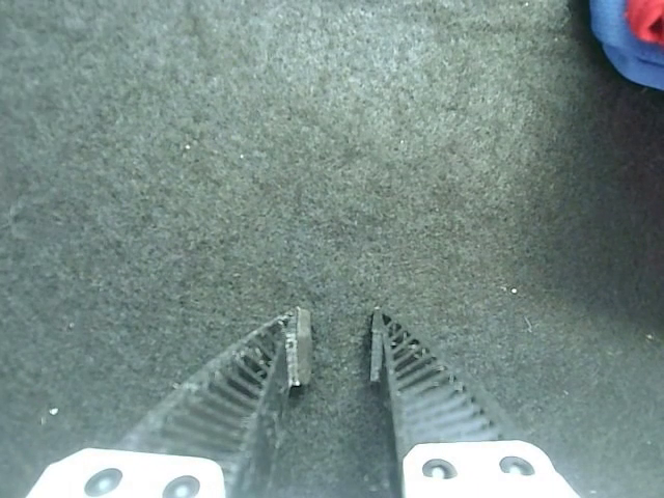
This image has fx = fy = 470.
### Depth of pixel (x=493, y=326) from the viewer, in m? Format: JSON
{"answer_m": 0.132}

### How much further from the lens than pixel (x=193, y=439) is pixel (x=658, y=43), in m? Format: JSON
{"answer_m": 0.029}

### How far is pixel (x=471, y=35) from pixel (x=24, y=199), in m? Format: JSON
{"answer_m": 0.128}

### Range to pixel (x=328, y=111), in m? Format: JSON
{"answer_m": 0.128}

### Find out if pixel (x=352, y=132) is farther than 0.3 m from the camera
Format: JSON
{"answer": false}

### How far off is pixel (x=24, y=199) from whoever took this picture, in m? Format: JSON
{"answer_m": 0.121}

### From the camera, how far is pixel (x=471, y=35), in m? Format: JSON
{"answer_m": 0.134}

